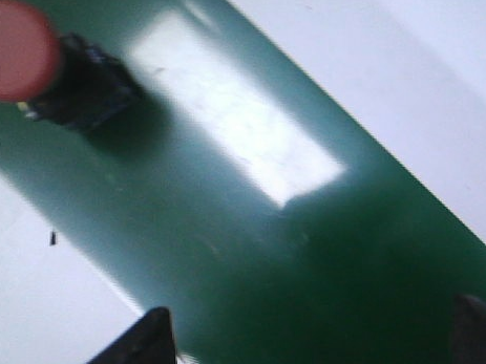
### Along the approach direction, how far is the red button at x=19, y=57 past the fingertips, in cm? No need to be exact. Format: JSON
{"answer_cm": 8}

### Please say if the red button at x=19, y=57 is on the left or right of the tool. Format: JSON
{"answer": "left"}

